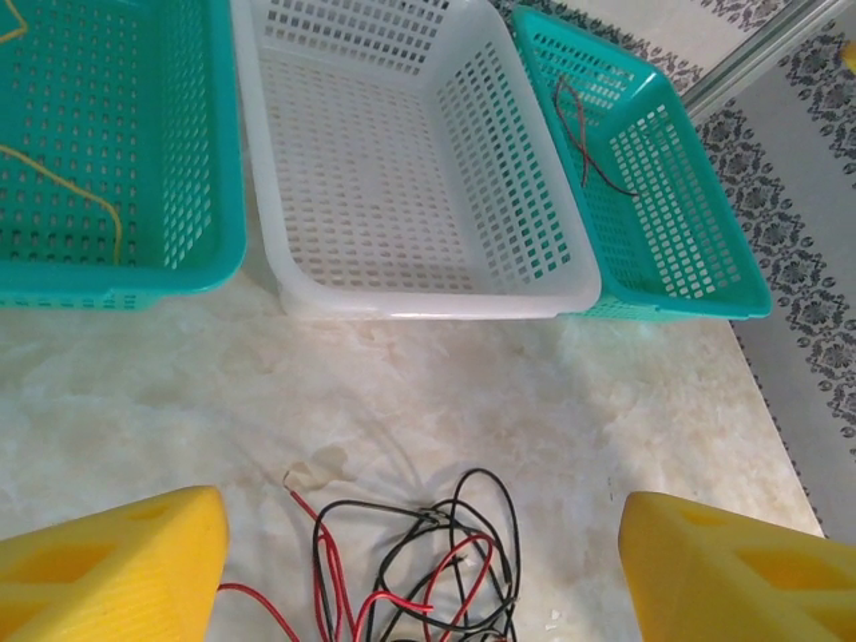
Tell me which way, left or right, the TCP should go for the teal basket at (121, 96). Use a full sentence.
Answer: To grasp the teal basket at (121, 96), the jaws have to slide left.
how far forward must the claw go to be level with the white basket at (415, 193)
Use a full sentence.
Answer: Depth-wise, along the approach, the white basket at (415, 193) lies in front of the fingers by 43 centimeters.
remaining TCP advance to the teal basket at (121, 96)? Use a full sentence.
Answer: Counting only the direction the gripper points, the teal basket at (121, 96) is ahead of the jaw tips by 35 centimeters.
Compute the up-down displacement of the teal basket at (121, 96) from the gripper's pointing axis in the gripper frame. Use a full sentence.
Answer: In the gripper frame, the vertical correction needed to align with the teal basket at (121, 96) is 5 centimeters up.
